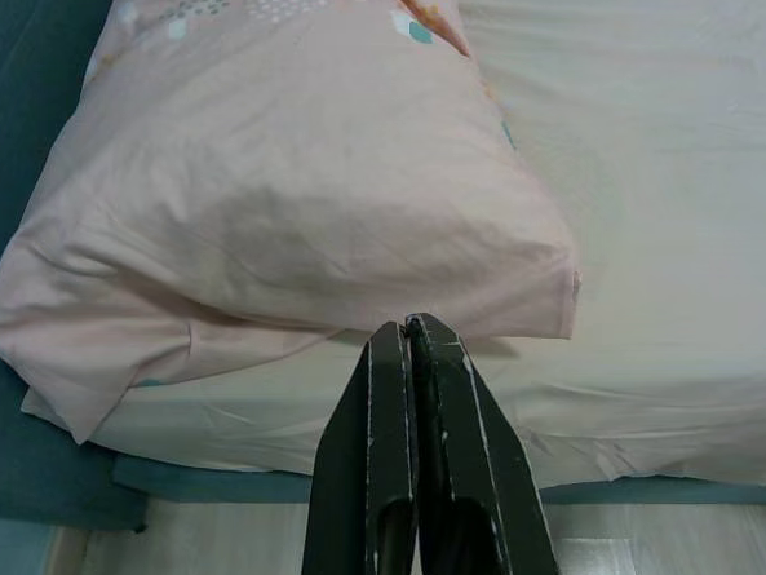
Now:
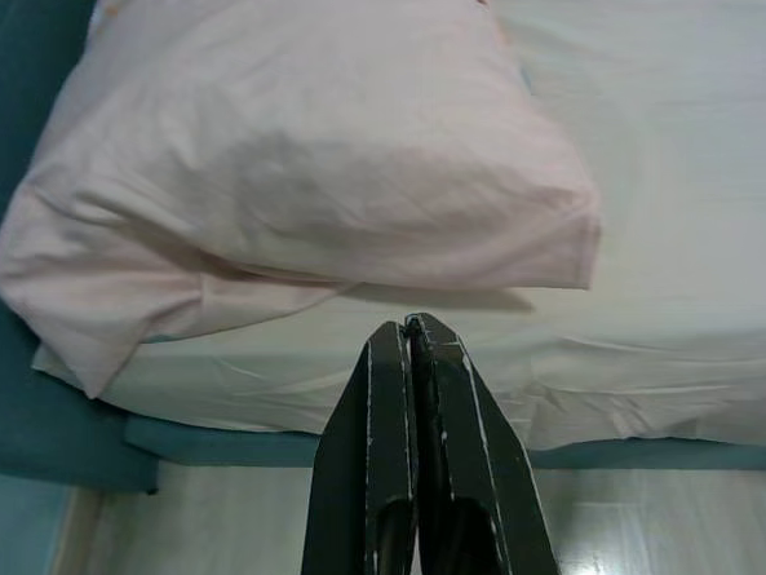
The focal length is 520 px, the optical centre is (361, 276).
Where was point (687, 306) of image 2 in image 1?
[668, 352]
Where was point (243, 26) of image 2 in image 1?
[234, 82]
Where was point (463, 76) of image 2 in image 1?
[446, 133]
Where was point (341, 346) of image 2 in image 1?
[329, 391]
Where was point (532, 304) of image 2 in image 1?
[516, 351]
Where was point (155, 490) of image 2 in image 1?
[143, 528]
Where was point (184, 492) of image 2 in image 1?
[172, 529]
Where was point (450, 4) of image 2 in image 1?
[434, 59]
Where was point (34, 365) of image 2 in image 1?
[22, 408]
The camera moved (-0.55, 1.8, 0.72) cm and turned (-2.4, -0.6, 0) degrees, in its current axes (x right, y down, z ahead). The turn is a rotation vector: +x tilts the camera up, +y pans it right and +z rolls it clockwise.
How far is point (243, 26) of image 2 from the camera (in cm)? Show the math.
Match in image 1: (234, 82)
Lens distortion: small
With the camera's turn undone = (234, 82) rotated by (2.4, 0.6, 0) degrees = (238, 57)
Parallax in y = 57 - 26 = 31 px
Pixels from centre = 57 - 276 = -219 px
Depth = (focal length · move down - pixels from centre · move ahead) / parallax = (520 · 1.8 - (-219) · 0.72) / 31 = (936 - (-157.68)) / 31 = 1093.68 / 31 = 35.3 cm
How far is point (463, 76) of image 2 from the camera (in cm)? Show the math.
Match in image 1: (446, 133)
Lens distortion: small
With the camera's turn undone = (446, 133) rotated by (2.4, 0.6, 0) degrees = (453, 109)
Parallax in y = 109 - 76 = 33 px
Pixels from centre = 109 - 276 = -167 px
Depth = (focal length · move down - pixels from centre · move ahead) / parallax = (520 · 1.8 - (-167) · 0.72) / 33 = (936 - (-120.24)) / 33 = 1056.24 / 33 = 32.0 cm
